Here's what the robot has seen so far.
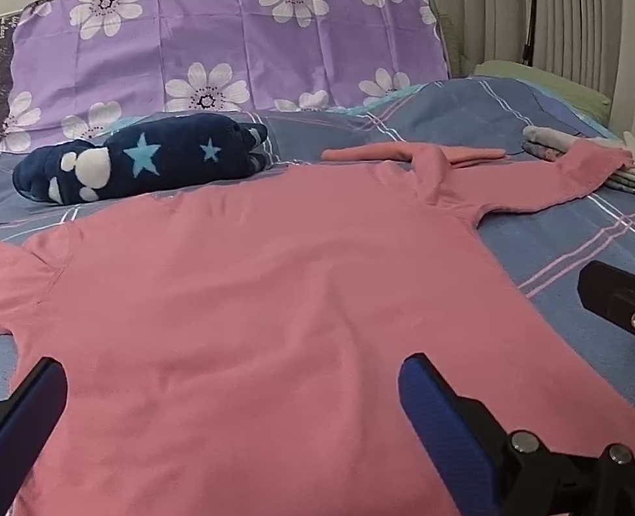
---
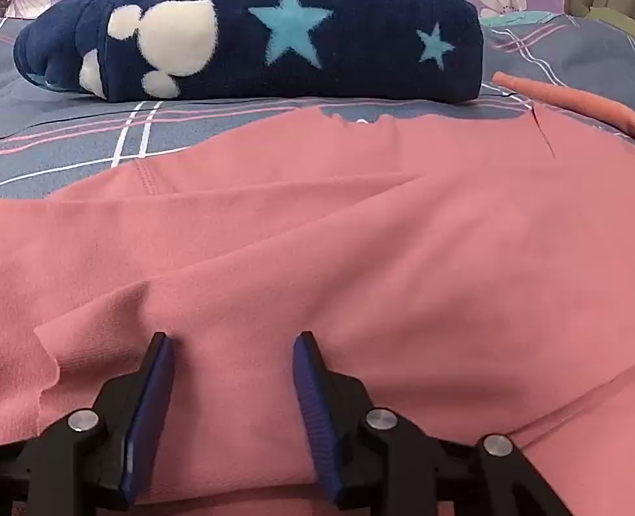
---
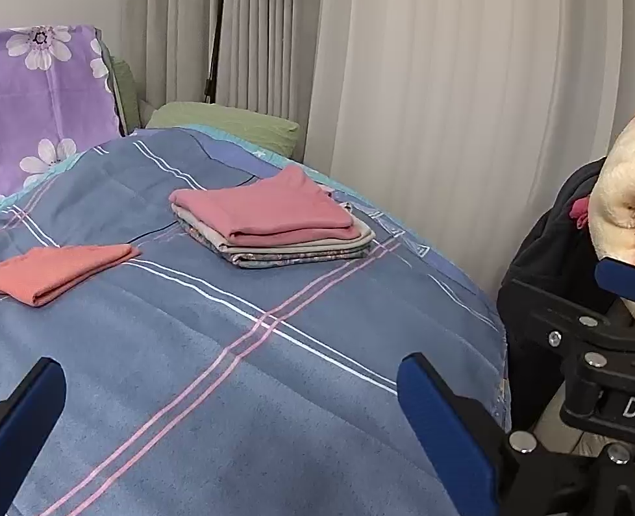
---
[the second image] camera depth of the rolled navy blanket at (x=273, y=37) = 0.227 metres.
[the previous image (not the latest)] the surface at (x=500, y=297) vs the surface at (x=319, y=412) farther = The surface at (x=500, y=297).
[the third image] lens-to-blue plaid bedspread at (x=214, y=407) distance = 0.307 metres.
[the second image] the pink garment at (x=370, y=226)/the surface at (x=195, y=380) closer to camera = The surface at (x=195, y=380).
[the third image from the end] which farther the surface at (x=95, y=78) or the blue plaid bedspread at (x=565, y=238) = The surface at (x=95, y=78).
